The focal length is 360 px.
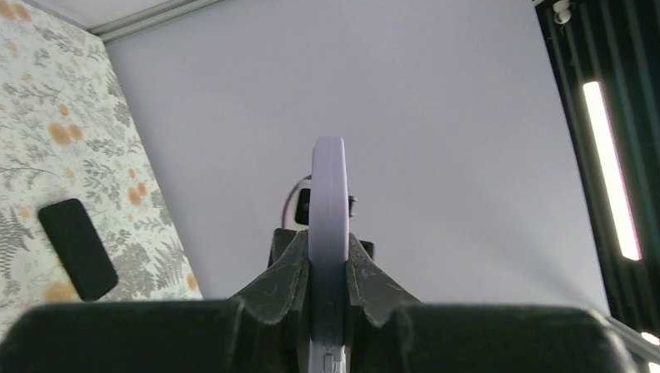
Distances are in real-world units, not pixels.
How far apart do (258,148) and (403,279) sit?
0.470 meters

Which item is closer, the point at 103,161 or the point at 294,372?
the point at 294,372

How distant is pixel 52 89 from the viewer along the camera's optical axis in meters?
0.595

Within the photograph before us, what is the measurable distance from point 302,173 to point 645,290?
2798 mm

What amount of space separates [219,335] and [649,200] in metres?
2.813

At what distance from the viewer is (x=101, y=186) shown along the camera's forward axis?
2.073 feet

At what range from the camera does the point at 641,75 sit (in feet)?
6.188

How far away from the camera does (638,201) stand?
7.266 ft

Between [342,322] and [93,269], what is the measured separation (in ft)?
1.833

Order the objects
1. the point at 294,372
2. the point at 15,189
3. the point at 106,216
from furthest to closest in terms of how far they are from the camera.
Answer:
the point at 106,216
the point at 15,189
the point at 294,372

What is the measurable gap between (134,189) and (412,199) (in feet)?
1.985

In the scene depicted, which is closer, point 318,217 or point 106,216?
point 318,217

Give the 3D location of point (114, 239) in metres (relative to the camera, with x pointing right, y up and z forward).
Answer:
(-0.372, -0.092, 0.618)

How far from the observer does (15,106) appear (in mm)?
512

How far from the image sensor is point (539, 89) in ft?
2.661

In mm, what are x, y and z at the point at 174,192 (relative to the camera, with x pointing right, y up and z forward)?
(-373, -15, 862)

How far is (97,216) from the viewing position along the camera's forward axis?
597 millimetres

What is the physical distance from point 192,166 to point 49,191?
13.80 inches

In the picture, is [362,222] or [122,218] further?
[362,222]

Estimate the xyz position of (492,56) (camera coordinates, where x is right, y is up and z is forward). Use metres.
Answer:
(0.369, 0.295, 0.808)

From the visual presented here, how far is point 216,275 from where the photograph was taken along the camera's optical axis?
2.888 ft

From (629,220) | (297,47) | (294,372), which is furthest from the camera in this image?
(629,220)

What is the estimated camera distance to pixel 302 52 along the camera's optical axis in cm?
82.1
